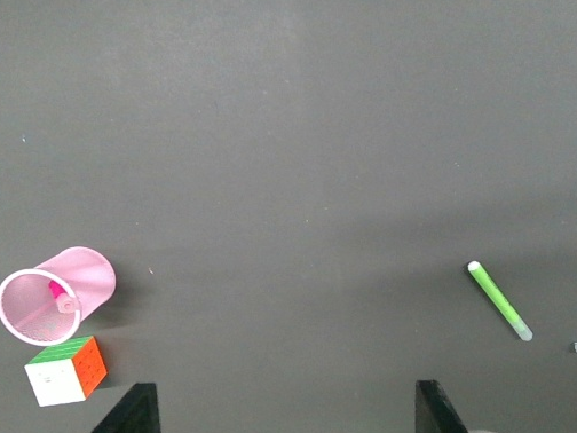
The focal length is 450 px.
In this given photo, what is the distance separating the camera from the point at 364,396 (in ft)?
1.948

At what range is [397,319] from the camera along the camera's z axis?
1.851 ft

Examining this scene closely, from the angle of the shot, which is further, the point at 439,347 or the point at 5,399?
the point at 5,399

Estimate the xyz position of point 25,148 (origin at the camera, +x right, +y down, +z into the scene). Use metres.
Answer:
(-0.313, -0.081, 0.551)

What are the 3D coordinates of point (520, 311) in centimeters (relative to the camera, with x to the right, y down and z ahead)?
(30.0, 12.2, 54.9)

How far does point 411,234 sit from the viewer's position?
538 mm

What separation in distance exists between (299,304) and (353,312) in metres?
0.071

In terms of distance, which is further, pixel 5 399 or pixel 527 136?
pixel 5 399

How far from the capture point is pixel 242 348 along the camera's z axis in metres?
0.591

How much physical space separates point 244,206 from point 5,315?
28.7 centimetres

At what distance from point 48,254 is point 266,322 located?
0.290m

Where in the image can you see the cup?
(54,293)

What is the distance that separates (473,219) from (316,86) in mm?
245

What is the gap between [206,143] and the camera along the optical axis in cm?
53.4

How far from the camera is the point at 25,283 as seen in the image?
1.688ft

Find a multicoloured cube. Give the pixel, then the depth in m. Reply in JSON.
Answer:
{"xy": [65, 370], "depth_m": 0.546}

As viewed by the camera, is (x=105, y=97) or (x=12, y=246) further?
(x=12, y=246)

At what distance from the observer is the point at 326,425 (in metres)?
0.608

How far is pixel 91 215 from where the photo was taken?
56.5 centimetres
